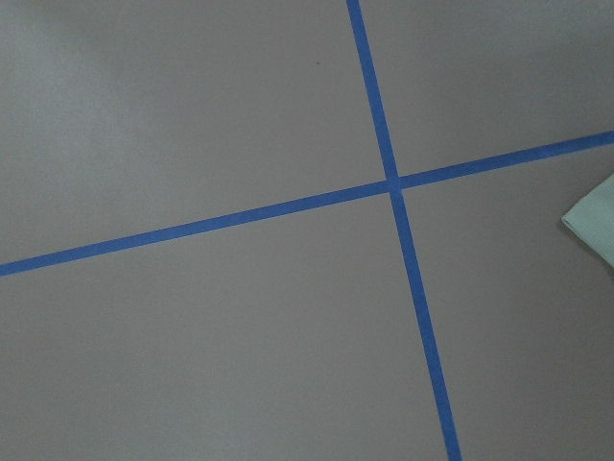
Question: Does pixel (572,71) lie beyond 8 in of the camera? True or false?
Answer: true

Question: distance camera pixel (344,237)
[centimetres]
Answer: approximately 35.8 cm

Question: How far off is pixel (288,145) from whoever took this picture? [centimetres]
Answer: approximately 36.8 cm

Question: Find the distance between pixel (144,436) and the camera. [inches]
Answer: approximately 14.4 in

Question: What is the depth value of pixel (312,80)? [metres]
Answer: approximately 0.370 m

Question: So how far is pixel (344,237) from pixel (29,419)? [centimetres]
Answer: approximately 30.8 cm

